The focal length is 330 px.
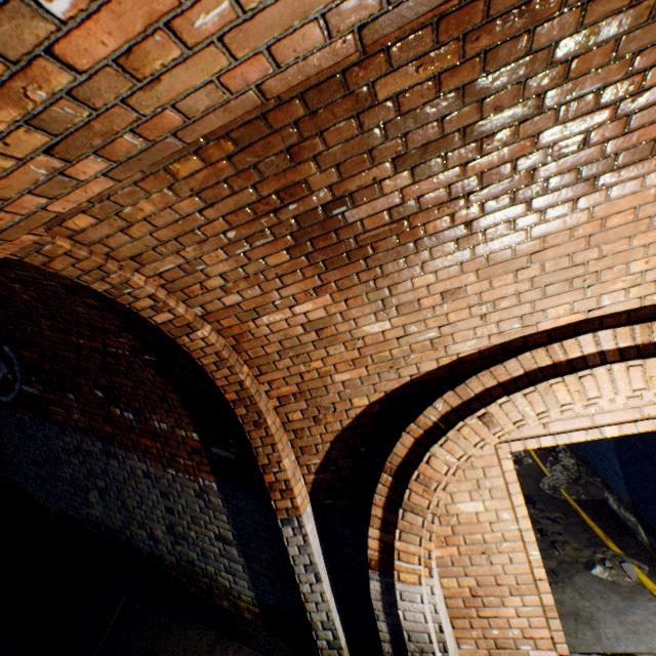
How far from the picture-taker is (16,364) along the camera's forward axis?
4086 millimetres

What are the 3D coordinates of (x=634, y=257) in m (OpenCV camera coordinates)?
(1.86, -0.42, 1.98)

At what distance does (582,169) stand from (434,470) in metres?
2.11

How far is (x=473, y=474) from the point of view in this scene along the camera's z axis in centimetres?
289

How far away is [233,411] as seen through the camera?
10.5 ft

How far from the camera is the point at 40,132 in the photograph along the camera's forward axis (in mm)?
889

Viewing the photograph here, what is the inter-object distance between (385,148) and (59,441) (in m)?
4.98

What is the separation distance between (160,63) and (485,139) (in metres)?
1.31

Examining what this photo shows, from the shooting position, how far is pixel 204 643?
3.42 metres

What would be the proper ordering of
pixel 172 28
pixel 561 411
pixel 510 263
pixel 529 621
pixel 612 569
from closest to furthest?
pixel 172 28
pixel 510 263
pixel 561 411
pixel 529 621
pixel 612 569

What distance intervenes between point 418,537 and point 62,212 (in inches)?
119

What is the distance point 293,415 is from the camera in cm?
300

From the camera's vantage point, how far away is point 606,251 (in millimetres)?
1971

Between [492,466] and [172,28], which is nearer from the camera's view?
[172,28]

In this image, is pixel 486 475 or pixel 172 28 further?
pixel 486 475

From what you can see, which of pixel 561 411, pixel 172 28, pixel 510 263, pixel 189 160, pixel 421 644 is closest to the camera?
pixel 172 28

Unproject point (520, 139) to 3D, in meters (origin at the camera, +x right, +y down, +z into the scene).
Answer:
(0.87, -0.85, 1.48)

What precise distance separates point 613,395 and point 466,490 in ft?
4.67

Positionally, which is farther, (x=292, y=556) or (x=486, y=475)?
(x=292, y=556)

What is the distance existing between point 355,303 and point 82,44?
1813mm

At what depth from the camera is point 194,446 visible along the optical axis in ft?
11.4

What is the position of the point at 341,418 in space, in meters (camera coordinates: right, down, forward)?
(0.12, 0.80, 2.91)

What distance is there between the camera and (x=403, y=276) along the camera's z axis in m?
2.13
